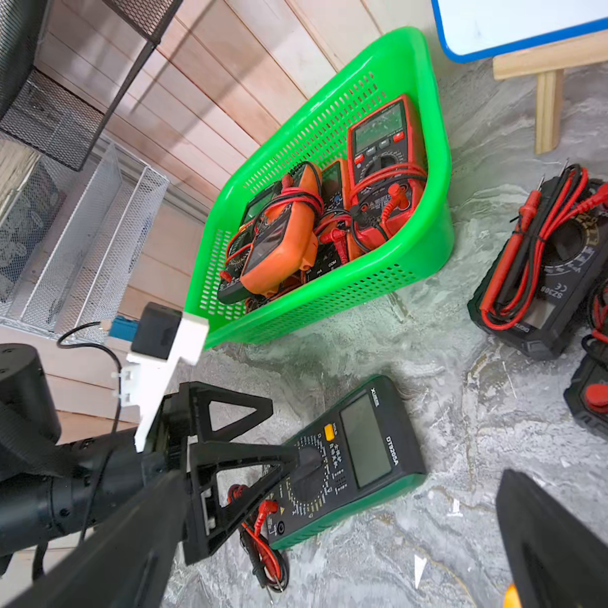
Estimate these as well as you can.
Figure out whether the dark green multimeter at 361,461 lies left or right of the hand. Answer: right
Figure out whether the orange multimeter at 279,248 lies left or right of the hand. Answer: left
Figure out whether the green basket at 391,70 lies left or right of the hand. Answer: right
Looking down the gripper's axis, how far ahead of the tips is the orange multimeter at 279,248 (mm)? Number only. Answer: 255
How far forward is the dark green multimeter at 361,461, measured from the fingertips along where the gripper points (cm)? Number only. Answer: 13.3
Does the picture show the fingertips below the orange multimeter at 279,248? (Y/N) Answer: Y
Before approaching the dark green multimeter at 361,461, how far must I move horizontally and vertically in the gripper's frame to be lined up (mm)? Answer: right: 12, down: 148
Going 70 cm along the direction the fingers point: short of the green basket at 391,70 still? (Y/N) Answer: N
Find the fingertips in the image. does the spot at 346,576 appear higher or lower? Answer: lower
